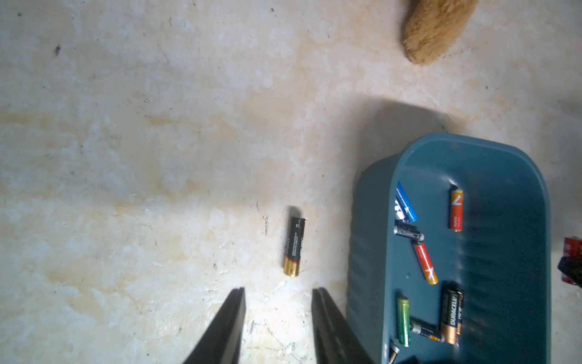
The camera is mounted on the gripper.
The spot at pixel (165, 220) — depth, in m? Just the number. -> 0.171
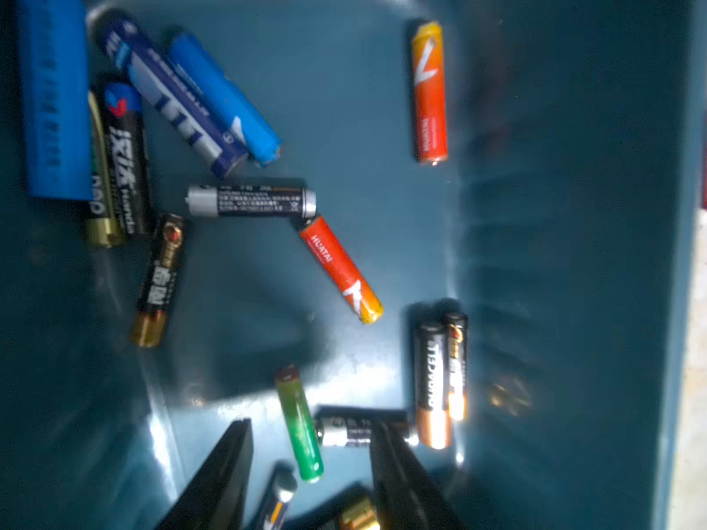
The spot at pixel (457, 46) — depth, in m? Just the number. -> 0.117
